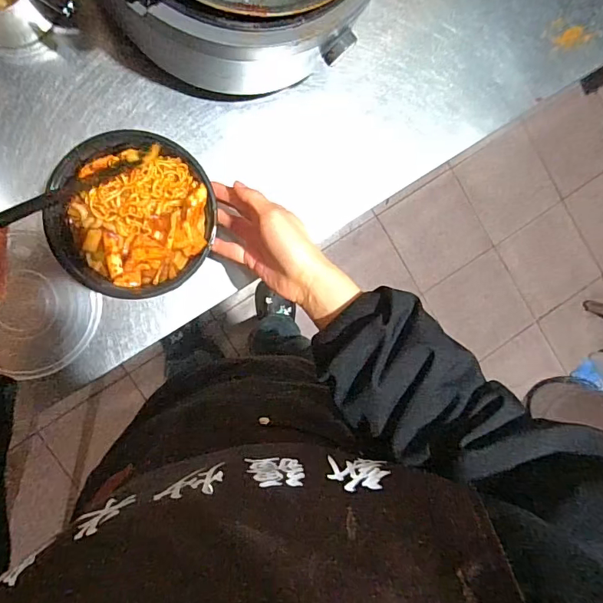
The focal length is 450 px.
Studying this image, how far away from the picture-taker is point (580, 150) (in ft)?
5.57

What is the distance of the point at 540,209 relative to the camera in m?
1.69

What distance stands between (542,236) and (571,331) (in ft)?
1.26

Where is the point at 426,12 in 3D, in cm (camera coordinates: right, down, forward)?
(16.8, -39.3, 59.8)

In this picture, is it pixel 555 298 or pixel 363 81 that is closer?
pixel 363 81

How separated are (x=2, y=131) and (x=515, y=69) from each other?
676 mm

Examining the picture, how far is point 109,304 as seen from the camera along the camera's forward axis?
0.54 m

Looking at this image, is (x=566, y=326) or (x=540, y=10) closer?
(x=540, y=10)

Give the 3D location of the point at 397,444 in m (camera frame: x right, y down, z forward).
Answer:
(0.074, 0.112, 0.365)

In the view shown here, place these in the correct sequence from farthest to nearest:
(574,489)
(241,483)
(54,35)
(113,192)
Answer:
(54,35) → (113,192) → (574,489) → (241,483)

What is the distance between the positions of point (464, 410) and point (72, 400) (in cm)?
125.6

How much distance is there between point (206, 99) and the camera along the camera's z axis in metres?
0.55

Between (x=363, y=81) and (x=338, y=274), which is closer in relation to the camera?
(x=338, y=274)

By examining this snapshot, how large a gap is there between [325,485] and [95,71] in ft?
1.76

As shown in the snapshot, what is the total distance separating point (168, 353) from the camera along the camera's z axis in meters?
1.31

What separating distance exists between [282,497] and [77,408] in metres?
1.30

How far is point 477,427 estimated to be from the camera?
1.099 ft

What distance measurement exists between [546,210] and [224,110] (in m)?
1.52

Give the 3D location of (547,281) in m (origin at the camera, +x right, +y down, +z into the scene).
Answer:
(0.912, -0.081, 1.723)

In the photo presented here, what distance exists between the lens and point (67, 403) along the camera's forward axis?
51.08 inches

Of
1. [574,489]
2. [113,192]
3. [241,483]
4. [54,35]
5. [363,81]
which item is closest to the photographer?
[241,483]

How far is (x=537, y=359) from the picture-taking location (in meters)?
1.73

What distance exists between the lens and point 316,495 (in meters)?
0.23
